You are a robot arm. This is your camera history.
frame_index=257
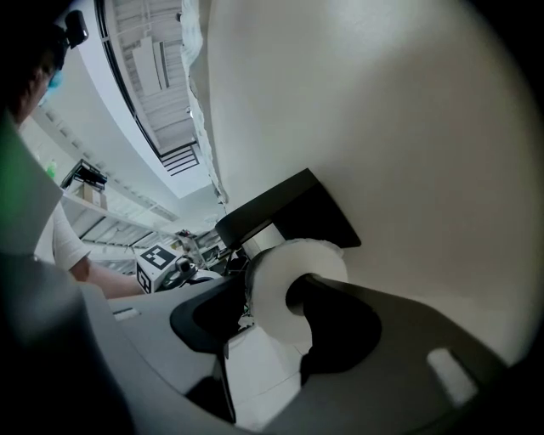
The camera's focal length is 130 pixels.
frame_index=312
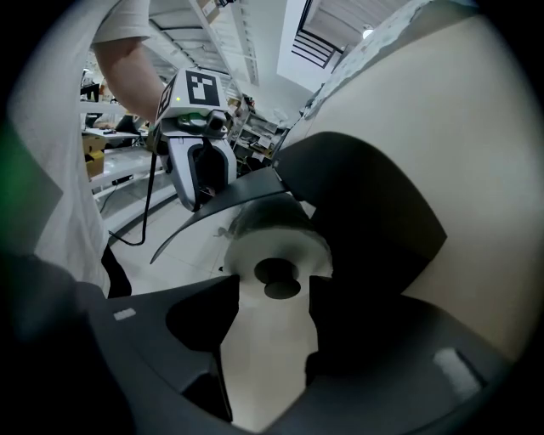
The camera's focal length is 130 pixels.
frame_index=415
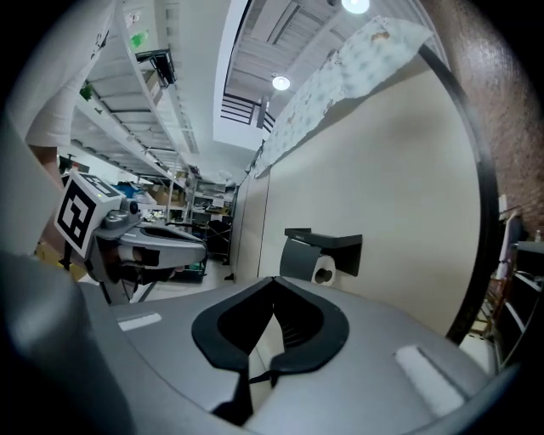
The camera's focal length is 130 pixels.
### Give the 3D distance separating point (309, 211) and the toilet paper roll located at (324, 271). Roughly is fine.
approx. 226 millimeters

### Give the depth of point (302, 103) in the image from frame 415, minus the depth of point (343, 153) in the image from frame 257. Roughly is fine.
435 millimeters

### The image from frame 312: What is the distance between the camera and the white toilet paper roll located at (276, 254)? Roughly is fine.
approx. 90 millimeters

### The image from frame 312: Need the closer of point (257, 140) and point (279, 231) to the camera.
point (279, 231)

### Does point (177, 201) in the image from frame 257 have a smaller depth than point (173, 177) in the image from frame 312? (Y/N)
N

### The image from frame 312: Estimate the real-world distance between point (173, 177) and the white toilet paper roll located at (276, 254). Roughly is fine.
approx. 148 millimeters

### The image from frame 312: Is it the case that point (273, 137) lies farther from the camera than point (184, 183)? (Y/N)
Y

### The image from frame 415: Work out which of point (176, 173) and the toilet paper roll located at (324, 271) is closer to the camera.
the toilet paper roll located at (324, 271)

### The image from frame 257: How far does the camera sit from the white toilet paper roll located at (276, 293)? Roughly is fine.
approx. 84 millimeters

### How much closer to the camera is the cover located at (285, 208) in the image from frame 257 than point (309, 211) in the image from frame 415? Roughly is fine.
327 millimeters

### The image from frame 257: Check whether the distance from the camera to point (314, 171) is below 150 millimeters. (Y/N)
Y

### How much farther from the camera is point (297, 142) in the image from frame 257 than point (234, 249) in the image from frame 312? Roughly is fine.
29 millimeters

